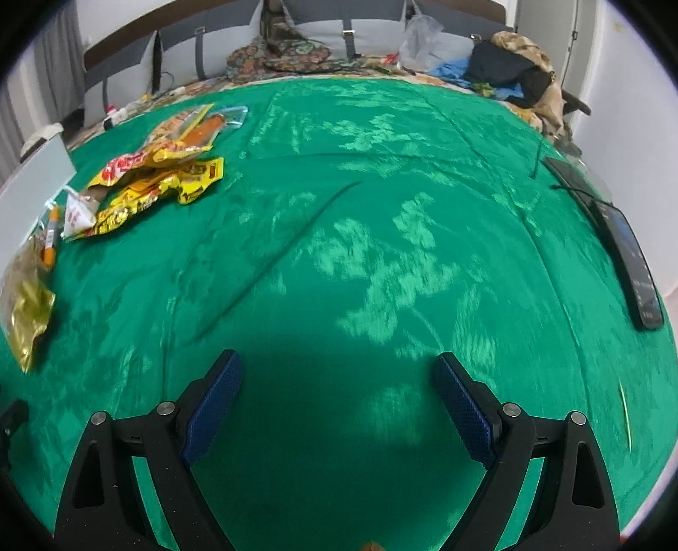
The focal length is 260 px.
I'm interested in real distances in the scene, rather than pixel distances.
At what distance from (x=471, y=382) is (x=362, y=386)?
4.9 cm

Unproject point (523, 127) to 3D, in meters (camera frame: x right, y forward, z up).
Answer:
(0.352, 0.354, 0.284)

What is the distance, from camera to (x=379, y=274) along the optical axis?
148mm

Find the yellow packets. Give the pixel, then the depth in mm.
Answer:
(163, 182), 183 mm

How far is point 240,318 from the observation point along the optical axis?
5.12 inches

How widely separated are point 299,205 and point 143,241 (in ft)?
0.42

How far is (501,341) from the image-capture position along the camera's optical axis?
0.12 meters

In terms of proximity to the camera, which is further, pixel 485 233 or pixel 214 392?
pixel 485 233

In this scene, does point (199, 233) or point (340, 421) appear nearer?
point (340, 421)

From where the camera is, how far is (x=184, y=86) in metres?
0.80

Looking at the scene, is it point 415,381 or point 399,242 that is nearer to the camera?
point 415,381

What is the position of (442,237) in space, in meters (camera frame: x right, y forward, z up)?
(0.069, 0.166, 0.026)

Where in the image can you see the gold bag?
(26, 306)

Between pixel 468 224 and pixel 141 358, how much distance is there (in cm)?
23.0

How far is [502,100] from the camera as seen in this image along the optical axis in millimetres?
740

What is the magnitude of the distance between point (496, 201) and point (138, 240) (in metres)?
0.30

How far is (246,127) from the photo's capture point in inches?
10.81

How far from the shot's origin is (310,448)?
9.5 centimetres

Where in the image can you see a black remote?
(631, 263)

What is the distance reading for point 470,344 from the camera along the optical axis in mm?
123
